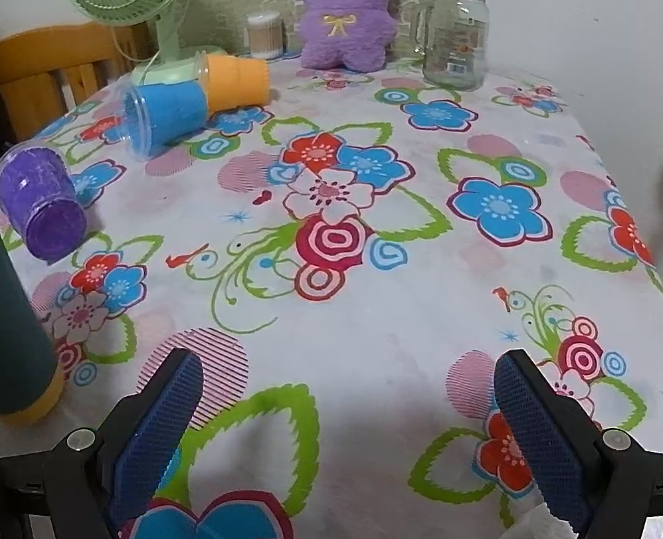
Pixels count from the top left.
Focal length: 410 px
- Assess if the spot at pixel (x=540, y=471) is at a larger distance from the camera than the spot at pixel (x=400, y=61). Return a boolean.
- false
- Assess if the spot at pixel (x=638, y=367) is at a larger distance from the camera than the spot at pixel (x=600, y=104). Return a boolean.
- false
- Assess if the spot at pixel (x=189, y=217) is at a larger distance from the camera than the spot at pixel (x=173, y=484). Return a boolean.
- true
